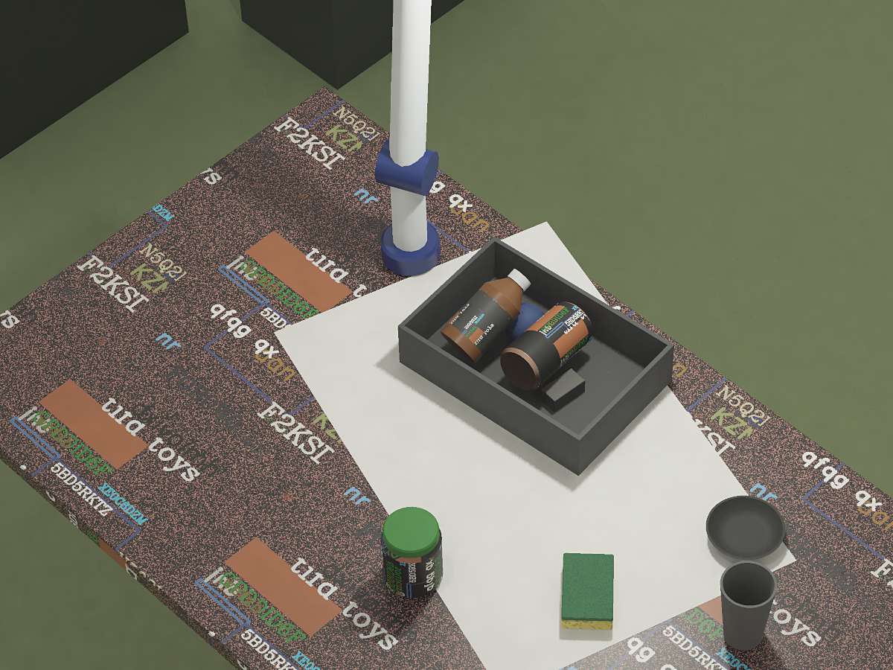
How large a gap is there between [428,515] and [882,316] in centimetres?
162.0

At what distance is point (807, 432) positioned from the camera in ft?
15.25

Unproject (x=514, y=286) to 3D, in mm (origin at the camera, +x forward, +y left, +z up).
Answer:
(3634, -89, 63)

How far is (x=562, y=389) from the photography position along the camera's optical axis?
3620mm

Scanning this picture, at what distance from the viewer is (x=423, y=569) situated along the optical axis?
133.90 inches

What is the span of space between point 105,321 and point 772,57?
74.13 inches

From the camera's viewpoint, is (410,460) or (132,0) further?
(132,0)

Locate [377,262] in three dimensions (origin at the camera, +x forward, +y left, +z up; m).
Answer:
(3.803, 0.094, 0.099)

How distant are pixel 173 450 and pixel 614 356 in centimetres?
59.3

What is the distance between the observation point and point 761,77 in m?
5.18

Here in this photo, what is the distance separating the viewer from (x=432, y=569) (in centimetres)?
341.3

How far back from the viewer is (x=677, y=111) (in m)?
5.13

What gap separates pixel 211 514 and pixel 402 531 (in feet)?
0.94

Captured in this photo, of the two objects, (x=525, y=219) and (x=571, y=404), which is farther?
(x=525, y=219)

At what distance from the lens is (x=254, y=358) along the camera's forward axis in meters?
3.70

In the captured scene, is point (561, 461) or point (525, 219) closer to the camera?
point (561, 461)

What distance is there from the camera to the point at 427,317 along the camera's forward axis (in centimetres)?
367.5
